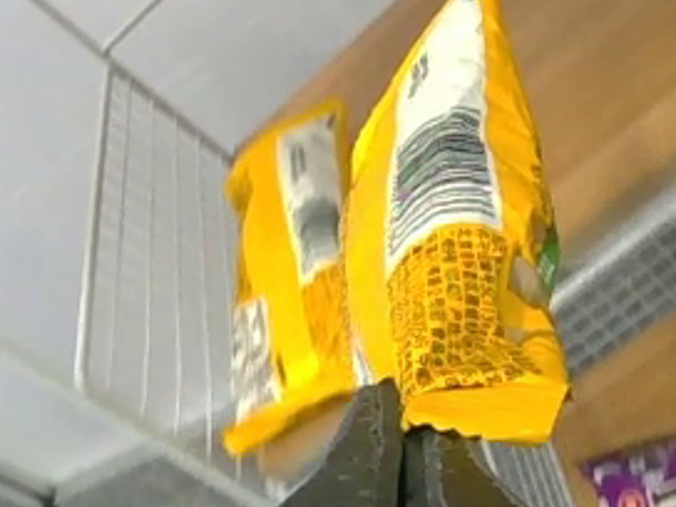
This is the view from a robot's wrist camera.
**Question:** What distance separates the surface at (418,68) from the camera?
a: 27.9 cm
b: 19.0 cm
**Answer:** b: 19.0 cm

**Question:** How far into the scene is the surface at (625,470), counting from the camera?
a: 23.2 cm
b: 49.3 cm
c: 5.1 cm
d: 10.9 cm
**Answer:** b: 49.3 cm

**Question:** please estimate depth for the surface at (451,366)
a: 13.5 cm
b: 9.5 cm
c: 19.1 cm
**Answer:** a: 13.5 cm

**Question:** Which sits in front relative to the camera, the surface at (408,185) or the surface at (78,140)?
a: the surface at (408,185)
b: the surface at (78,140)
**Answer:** a: the surface at (408,185)

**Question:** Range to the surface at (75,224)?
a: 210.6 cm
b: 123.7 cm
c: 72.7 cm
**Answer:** c: 72.7 cm

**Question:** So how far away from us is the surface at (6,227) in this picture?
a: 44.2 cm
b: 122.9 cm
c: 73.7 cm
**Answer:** c: 73.7 cm

